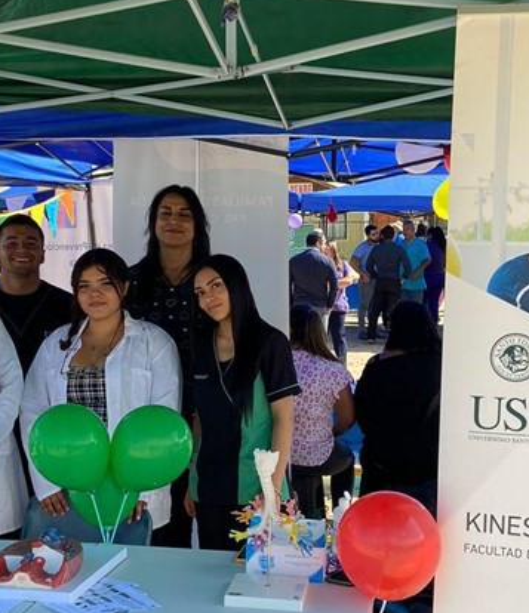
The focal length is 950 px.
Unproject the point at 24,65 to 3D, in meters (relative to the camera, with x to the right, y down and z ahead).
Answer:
(-1.04, -1.04, 4.02)

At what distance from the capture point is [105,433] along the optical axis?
2.55 metres

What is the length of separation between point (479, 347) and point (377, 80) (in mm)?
2307

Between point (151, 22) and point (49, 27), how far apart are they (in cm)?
39

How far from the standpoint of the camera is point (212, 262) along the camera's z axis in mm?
2869

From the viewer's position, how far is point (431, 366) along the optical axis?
135 inches

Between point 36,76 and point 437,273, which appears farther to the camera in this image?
point 437,273

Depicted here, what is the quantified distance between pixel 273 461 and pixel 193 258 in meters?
1.33

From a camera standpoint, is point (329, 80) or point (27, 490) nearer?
point (27, 490)

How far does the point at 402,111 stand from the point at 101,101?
1480mm

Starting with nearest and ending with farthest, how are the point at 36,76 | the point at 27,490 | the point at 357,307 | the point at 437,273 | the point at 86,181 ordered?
1. the point at 27,490
2. the point at 36,76
3. the point at 86,181
4. the point at 437,273
5. the point at 357,307

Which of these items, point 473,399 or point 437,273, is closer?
point 473,399

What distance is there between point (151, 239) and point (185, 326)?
1.38ft

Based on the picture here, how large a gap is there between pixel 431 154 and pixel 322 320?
139 inches

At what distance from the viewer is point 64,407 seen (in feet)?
8.35

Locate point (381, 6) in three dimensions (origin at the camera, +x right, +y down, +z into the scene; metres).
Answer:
(0.40, -1.04, 3.28)

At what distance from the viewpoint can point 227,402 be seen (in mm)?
2897

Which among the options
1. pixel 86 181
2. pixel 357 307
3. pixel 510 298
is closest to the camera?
pixel 510 298

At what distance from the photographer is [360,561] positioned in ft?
7.08

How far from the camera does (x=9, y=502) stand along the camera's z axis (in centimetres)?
308

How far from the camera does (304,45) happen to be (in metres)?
3.73

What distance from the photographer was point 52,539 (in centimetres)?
246

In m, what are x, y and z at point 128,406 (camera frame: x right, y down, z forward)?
(-0.41, 0.30, 2.87)
